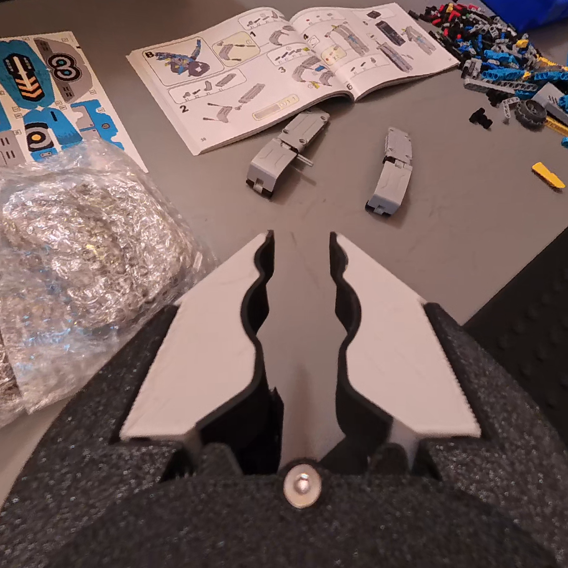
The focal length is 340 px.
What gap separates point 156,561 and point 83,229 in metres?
0.180

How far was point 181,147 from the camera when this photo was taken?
0.280 metres

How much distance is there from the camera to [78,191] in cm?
19.8

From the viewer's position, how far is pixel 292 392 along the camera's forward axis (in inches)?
8.78

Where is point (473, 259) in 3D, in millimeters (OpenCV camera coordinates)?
(173, -24, 290)

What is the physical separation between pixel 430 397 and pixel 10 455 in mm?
218

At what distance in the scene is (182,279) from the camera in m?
0.195

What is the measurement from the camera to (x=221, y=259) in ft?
0.817

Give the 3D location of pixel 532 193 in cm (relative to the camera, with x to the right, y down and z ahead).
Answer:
(26.8, -9.8, 33.7)

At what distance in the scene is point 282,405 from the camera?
219 mm

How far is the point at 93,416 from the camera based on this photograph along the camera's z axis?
0.070 meters

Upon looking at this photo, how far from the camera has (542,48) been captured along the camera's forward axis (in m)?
0.461

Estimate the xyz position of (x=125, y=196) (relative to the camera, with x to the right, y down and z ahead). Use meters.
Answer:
(-0.092, -0.053, 0.204)

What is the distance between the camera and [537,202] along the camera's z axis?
0.333m

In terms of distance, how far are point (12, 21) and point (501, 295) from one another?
476 millimetres
